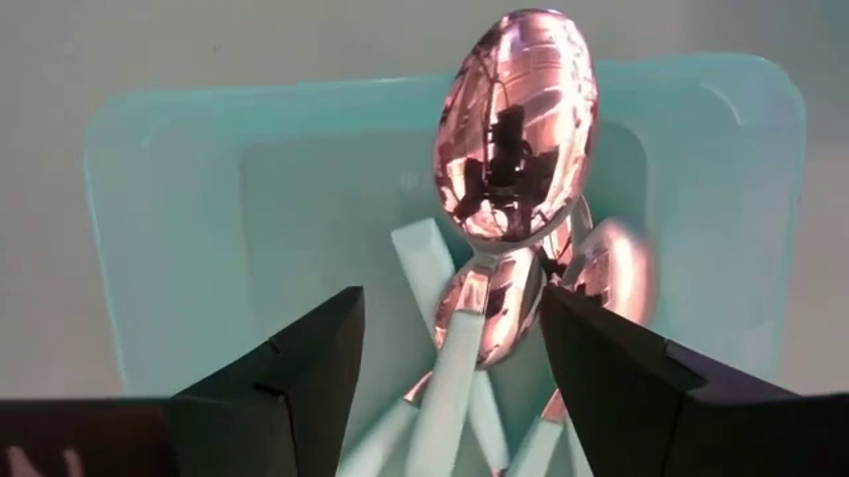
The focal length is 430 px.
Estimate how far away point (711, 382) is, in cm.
6.3
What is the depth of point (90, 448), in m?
0.034
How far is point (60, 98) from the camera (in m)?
0.191
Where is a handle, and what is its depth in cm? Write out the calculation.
Location: (438, 429)
Endpoints: (428, 391), (468, 401)
Apparent size = sqrt((468 - 428)**2 + (401 - 391)**2) = 41 px
Physical size ~ 1.5 cm
Depth = focal length * physical size / apparent size = 430 * 1.5 / 41 = 15.7 cm
